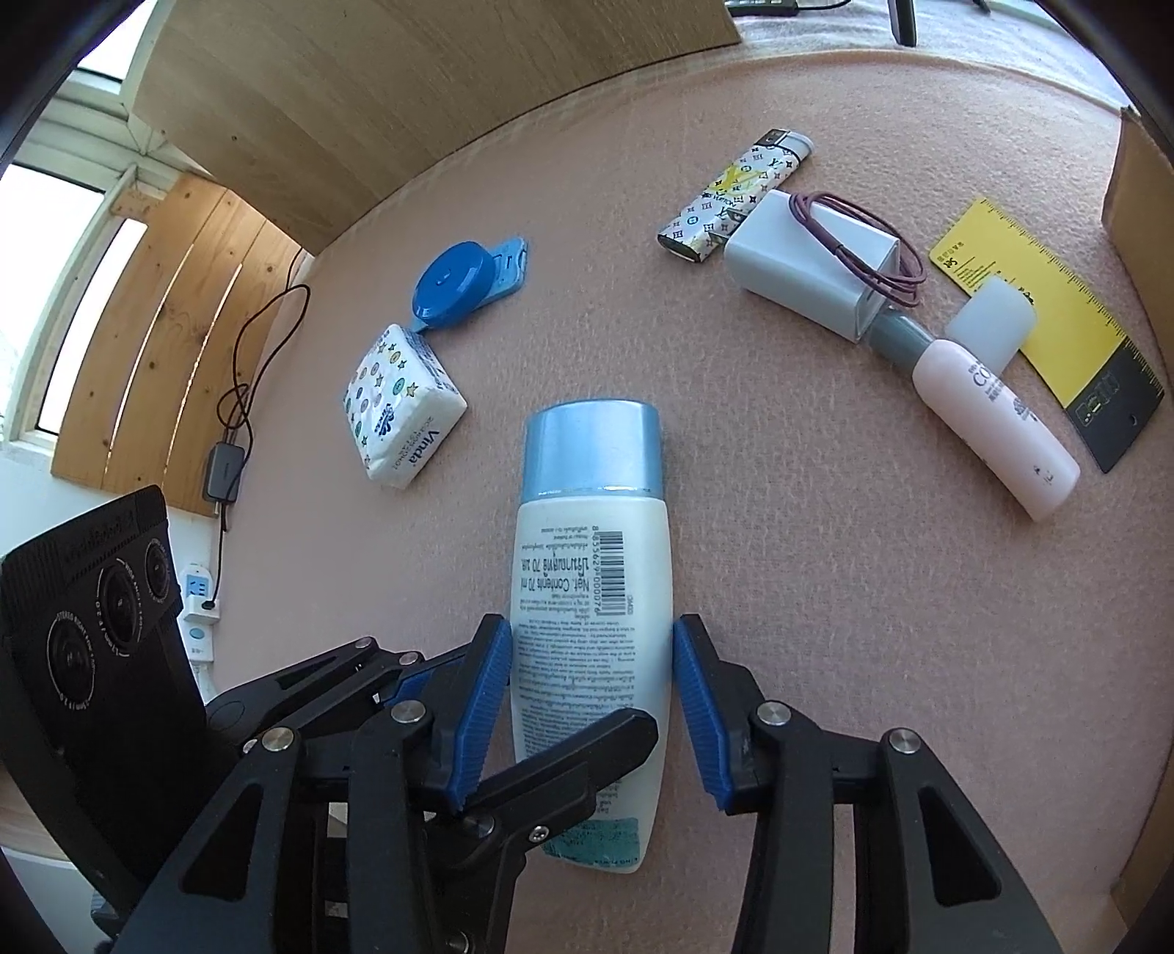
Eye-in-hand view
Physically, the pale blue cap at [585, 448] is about 1.6 inches in length.
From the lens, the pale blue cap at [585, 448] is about 4.9 inches away.
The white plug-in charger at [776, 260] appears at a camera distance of 4.3 inches.
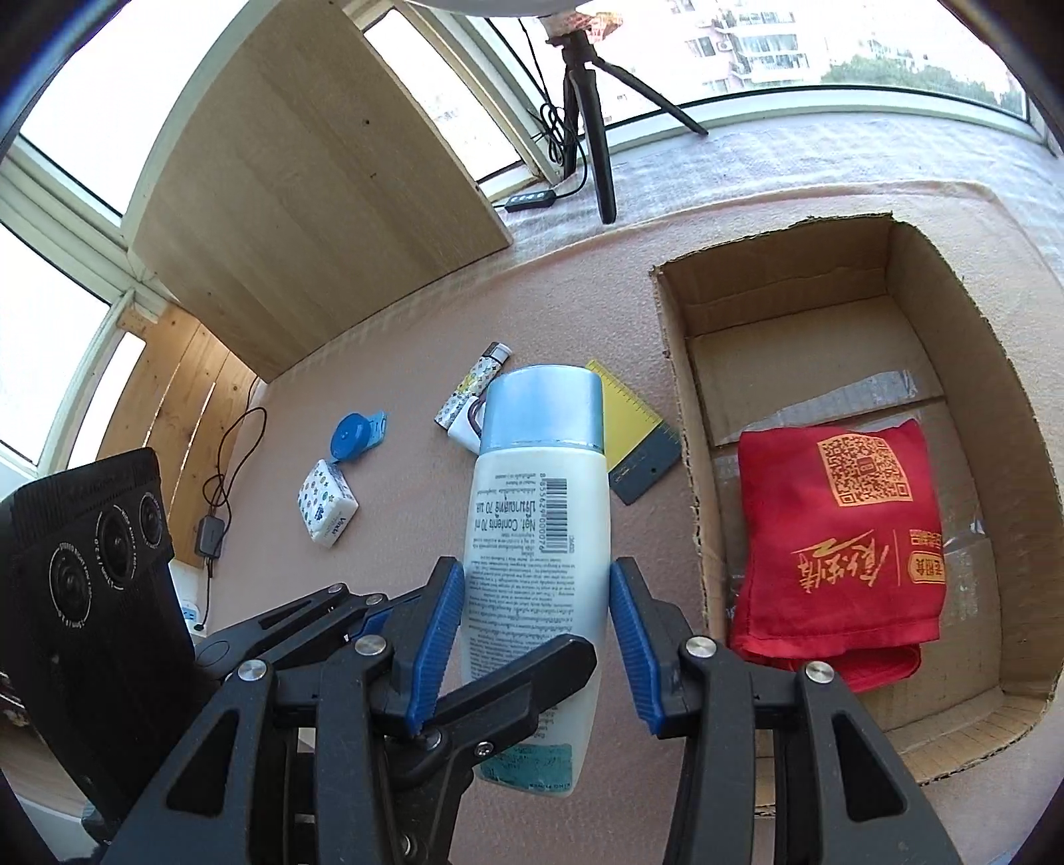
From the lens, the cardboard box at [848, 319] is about 7.3 inches away.
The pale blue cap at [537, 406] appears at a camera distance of 4.9 inches.
